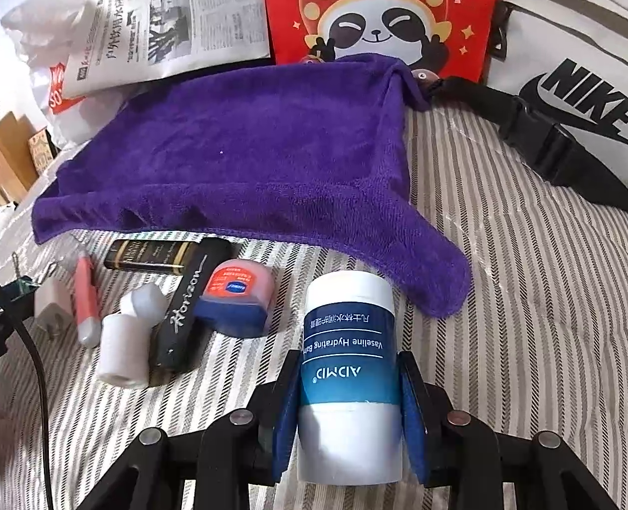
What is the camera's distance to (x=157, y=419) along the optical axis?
0.398ft

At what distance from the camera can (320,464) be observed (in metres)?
0.074

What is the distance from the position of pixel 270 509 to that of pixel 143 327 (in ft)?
0.341

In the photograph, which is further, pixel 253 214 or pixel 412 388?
pixel 253 214

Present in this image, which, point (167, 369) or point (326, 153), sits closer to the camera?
point (167, 369)

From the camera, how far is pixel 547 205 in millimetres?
172

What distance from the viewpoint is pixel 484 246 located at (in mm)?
157

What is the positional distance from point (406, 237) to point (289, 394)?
84mm

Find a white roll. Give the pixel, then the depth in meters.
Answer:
(122,349), 0.121 meters

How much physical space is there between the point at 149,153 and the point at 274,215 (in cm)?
20.7

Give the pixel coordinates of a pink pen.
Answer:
[86,304]

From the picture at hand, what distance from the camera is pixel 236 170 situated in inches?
8.69

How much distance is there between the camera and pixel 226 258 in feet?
0.553

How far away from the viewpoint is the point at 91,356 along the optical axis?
0.148 metres

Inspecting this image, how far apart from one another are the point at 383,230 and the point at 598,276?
14.8 cm

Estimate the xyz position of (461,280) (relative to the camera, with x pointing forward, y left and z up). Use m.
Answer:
(0.125, -0.065, -0.011)

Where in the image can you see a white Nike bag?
(608, 92)

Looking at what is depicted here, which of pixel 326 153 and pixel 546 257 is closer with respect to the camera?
pixel 546 257

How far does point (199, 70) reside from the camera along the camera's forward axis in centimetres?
30.4

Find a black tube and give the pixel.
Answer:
(184, 309)

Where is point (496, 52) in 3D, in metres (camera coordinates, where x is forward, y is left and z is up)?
(0.217, -0.171, 0.210)
